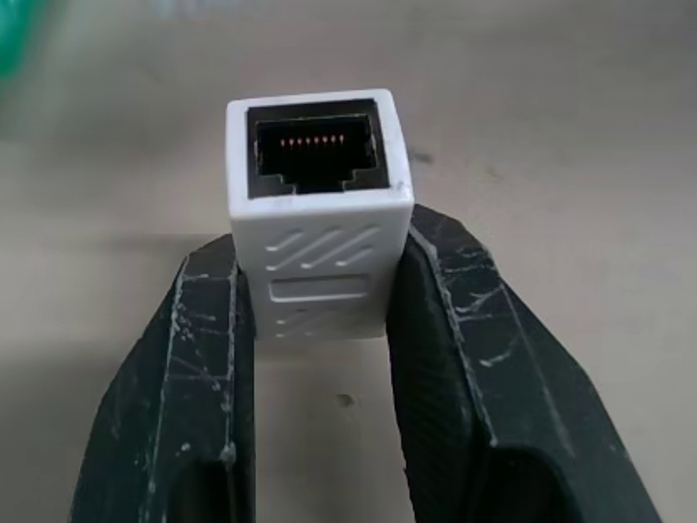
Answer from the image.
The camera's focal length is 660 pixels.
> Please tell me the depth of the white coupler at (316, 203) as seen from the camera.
The estimated depth of the white coupler at (316, 203) from the camera is 7.6 centimetres.
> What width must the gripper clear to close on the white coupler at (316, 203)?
Edge to edge, the white coupler at (316, 203) spans 2.1 centimetres.
